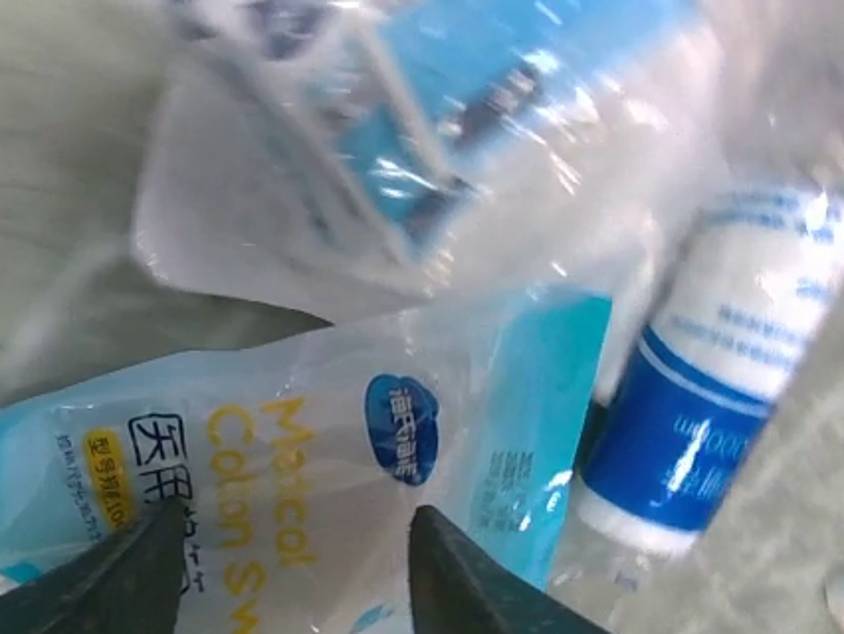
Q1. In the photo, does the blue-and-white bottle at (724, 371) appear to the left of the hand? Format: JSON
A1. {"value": false}

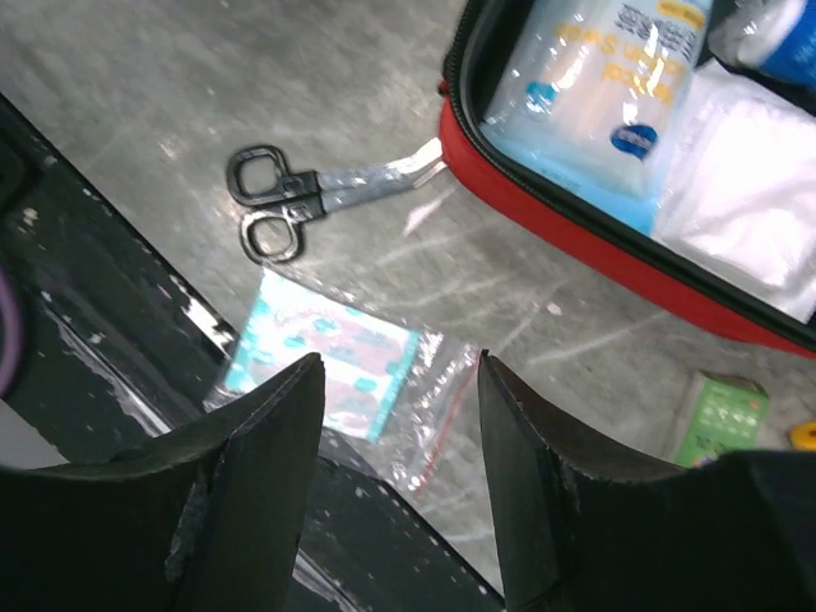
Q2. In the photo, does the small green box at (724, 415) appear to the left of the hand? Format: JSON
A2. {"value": false}

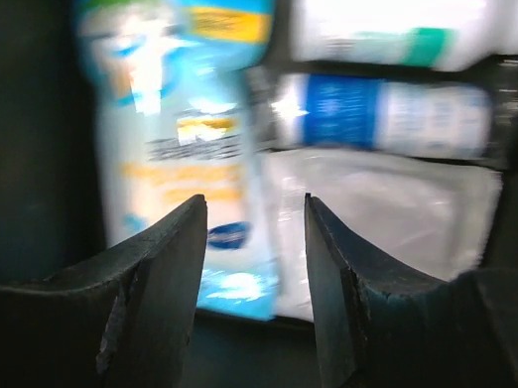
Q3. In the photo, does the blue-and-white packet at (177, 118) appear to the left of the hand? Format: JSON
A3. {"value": true}

